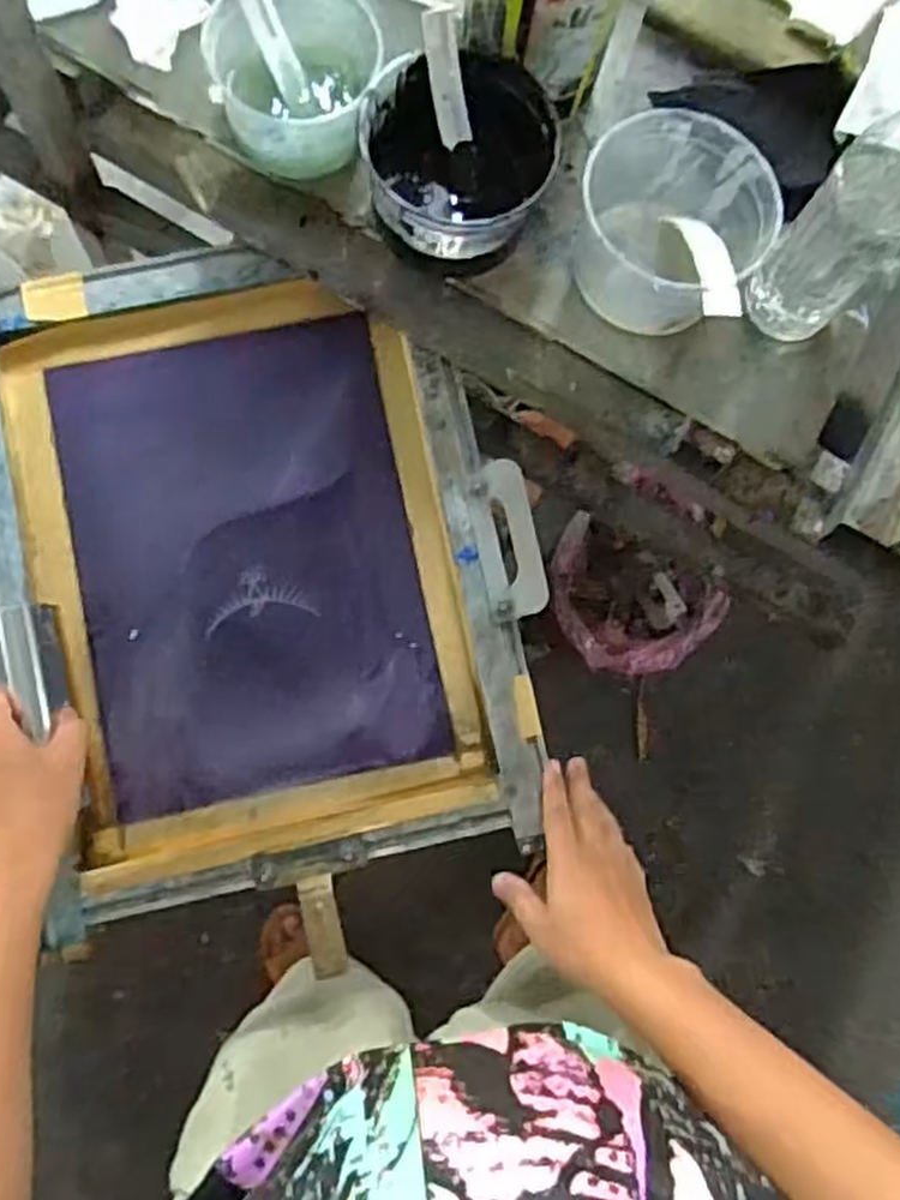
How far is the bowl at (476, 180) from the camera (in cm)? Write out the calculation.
Opposite edges: (462, 49), (462, 272)
Actual size ≈ 15.6 cm
Apparent size = 272 - 49 = 223 px
Focal length ≈ 910 px
Distance = focal length · actual size / apparent size = 910 · 15.6 / 223 = 63.7 cm
